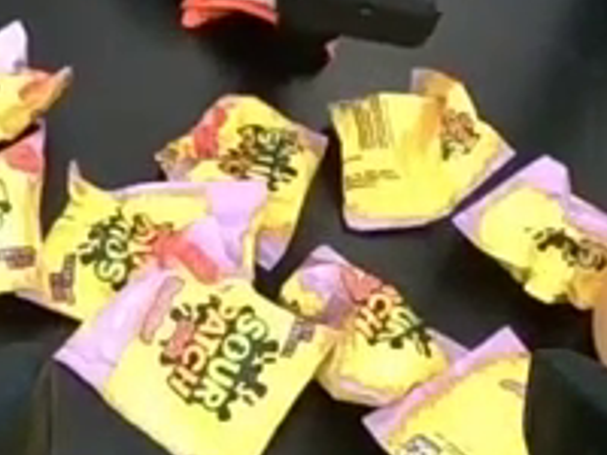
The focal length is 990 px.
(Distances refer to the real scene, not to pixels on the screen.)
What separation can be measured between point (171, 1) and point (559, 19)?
214mm

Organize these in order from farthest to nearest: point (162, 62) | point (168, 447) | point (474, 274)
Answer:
point (162, 62)
point (474, 274)
point (168, 447)

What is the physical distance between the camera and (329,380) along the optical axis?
33.3 centimetres

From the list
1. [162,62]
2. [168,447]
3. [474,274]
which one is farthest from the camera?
[162,62]

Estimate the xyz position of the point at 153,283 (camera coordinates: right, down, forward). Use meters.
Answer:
(-0.053, 0.019, 0.337)

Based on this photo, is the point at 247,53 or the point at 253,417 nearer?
the point at 253,417

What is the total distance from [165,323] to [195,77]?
0.516ft

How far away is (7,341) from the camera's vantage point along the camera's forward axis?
333 millimetres

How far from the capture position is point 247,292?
0.336 metres

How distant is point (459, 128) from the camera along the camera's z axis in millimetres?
416

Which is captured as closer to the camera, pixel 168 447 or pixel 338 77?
pixel 168 447

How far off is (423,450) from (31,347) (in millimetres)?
136

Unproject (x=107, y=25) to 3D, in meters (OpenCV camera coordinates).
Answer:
(-0.095, -0.097, 0.464)

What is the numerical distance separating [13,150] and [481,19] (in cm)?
27.9

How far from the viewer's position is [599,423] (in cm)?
9.3

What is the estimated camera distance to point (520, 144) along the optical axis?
0.467 meters

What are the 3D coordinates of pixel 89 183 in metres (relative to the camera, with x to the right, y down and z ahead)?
(-0.087, -0.018, 0.392)

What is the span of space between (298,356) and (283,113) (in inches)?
6.02

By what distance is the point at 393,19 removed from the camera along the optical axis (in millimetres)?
339

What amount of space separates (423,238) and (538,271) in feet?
0.157

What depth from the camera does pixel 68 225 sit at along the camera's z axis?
0.357 meters

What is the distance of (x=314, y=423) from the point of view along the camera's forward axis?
0.338 m

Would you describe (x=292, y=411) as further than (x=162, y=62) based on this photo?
No
